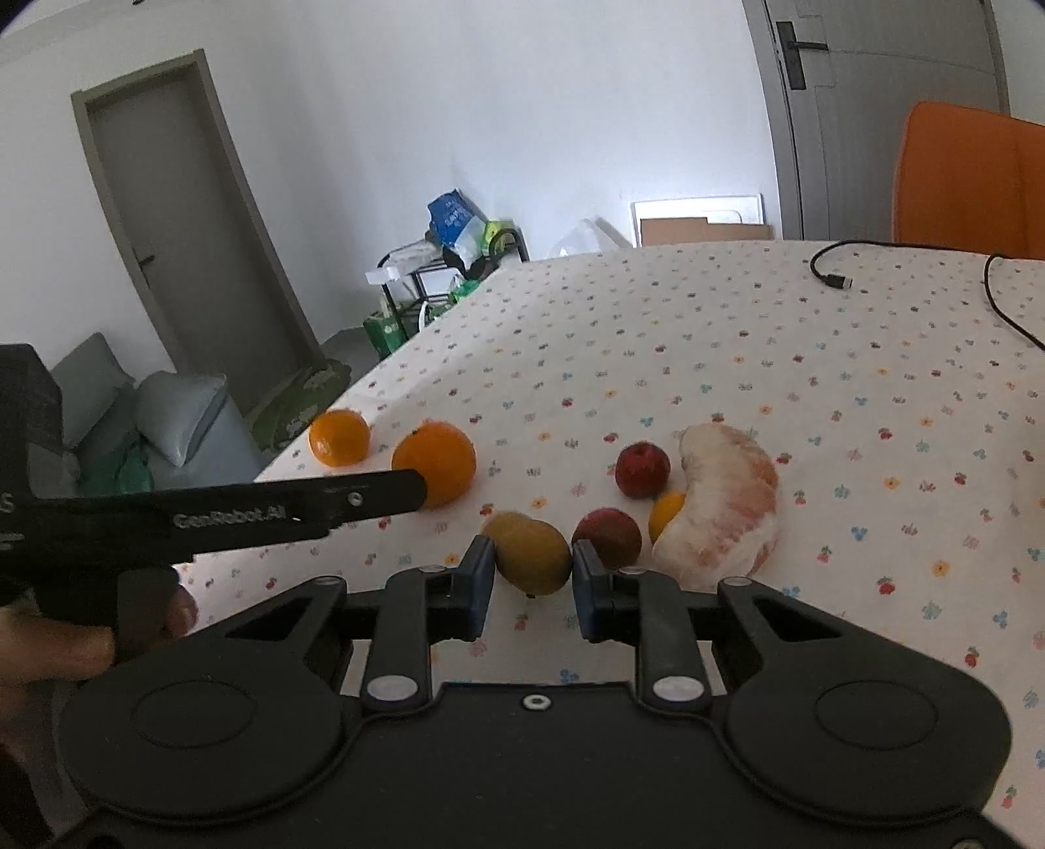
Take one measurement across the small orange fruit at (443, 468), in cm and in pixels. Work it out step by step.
Real span ≈ 3.9 cm
Edge pixels: (413, 432), (463, 493)
Apparent span = √((463 - 413)² + (493 - 432)²) = 79 px
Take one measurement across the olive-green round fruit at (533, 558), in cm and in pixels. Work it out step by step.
Real span ≈ 2.2 cm
Edge pixels: (531, 519), (536, 596)
Apparent span = √((536 - 531)² + (596 - 519)²) = 77 px
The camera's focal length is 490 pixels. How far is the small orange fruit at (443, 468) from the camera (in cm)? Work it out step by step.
Distance from the camera = focal length × real span / apparent span = 490 × 3.9 / 79 = 24.2 cm
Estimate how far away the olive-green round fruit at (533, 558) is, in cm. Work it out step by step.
Distance from the camera = focal length × real span / apparent span = 490 × 2.2 / 77 = 14.0 cm
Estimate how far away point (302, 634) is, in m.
0.067
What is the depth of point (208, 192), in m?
1.850
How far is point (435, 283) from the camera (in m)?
2.106
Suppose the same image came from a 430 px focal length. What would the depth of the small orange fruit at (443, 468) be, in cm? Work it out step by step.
Distance from the camera = focal length × real span / apparent span = 430 × 3.9 / 79 = 21.2 cm
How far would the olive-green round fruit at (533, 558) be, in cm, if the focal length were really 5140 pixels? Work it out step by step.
Distance from the camera = focal length × real span / apparent span = 5140 × 2.2 / 77 = 146.9 cm
